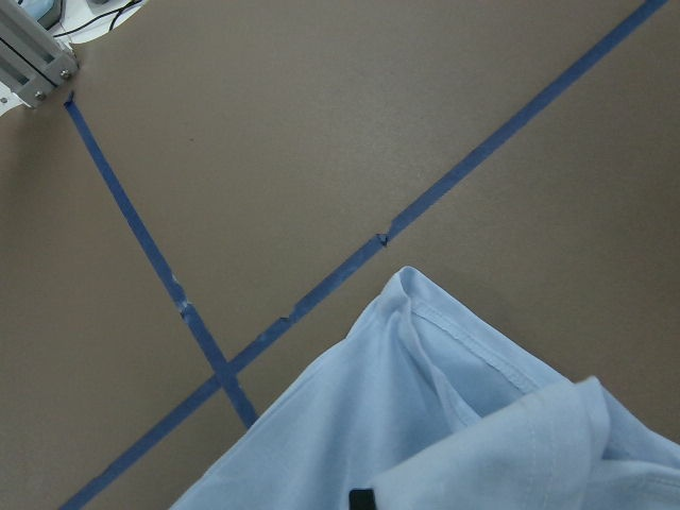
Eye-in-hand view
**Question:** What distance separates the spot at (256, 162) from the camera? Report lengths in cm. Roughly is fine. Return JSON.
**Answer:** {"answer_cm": 36}

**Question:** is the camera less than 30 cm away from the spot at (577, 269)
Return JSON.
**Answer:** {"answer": true}

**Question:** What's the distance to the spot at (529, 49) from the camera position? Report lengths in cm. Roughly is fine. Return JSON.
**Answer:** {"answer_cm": 32}

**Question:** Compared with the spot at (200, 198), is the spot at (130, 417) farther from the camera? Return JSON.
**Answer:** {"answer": false}

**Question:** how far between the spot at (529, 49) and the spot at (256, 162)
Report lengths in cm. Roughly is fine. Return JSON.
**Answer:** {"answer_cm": 20}

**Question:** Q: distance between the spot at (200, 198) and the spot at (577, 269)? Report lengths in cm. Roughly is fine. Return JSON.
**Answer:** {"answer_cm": 26}

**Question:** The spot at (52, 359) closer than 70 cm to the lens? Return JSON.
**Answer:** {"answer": true}

